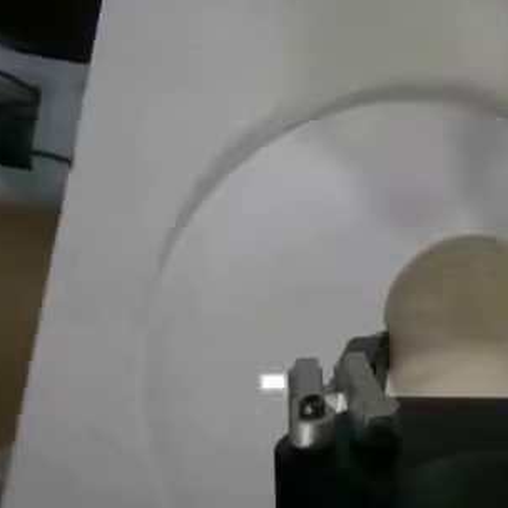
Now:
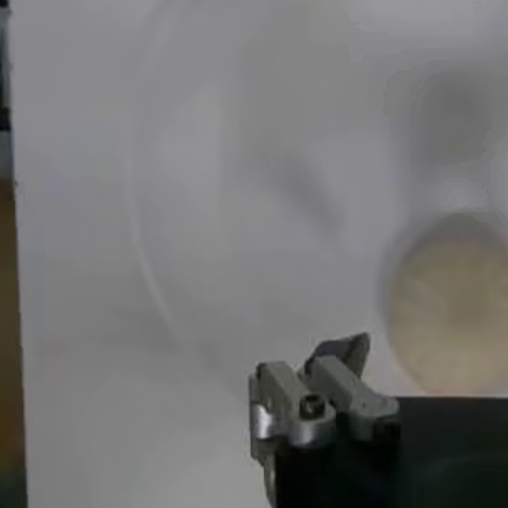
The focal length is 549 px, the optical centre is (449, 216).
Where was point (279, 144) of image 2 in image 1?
[277, 314]
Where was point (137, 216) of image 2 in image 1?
[139, 357]
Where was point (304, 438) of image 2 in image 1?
on the gripper
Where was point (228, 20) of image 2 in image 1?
[255, 202]
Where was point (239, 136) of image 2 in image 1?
[243, 301]
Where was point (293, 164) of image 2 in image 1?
[284, 333]
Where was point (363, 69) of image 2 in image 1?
[362, 261]
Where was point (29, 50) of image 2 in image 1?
[80, 197]
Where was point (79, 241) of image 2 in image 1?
[82, 371]
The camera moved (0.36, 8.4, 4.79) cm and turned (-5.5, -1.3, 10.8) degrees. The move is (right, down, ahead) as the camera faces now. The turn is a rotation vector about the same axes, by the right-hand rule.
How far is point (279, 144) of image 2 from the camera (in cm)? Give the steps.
In image 1: (277, 314)
Lens distortion: small
With the camera's turn undone = (277, 314) rotated by (5.5, 1.3, -10.8) degrees = (309, 289)
Disparity in y = 289 − 144 = 145 px
Pixels from centre = 289 − 216 = 73 px
Depth = (focal length × move down − pixels from centre × move ahead) / disparity = (549 × 8.4 − 73 × 4.79) / 145 = (4611.6 − 349.67) / 145 = 4261.93 / 145 = 29.4 cm
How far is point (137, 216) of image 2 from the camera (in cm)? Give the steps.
In image 1: (139, 357)
Lens distortion: small
With the camera's turn undone = (139, 357) rotated by (5.5, 1.3, -10.8) degrees = (188, 353)
Disparity in y = 353 − 216 = 137 px
Pixels from centre = 353 − 216 = 137 px
Depth = (focal length × move down − pixels from centre × move ahead) / disparity = (549 × 8.4 − 137 × 4.79) / 137 = (4611.6 − 656.23) / 137 = 3955.37 / 137 = 28.9 cm
